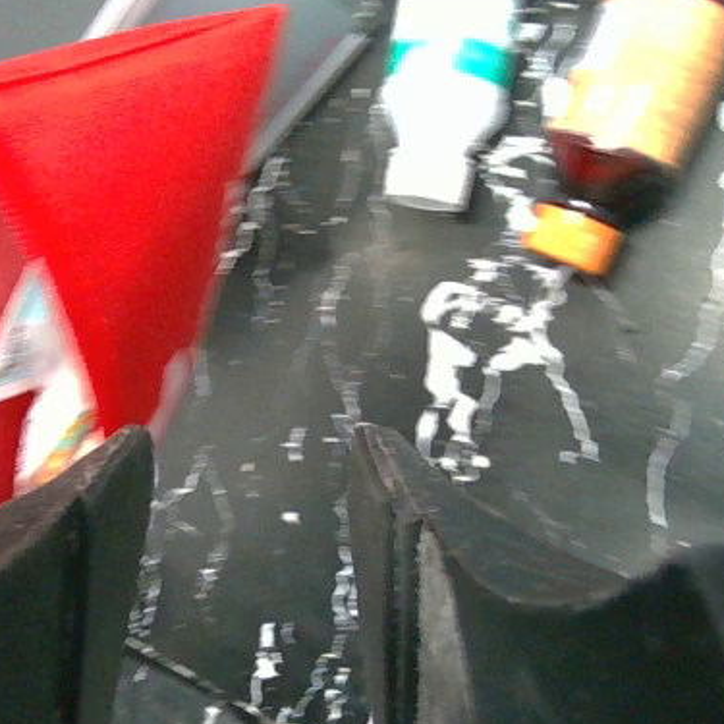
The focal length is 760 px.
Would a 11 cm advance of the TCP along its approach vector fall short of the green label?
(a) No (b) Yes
b
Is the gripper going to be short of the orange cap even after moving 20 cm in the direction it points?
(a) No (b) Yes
a
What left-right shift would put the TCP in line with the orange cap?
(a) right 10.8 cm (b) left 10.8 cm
a
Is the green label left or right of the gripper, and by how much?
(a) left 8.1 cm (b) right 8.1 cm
b
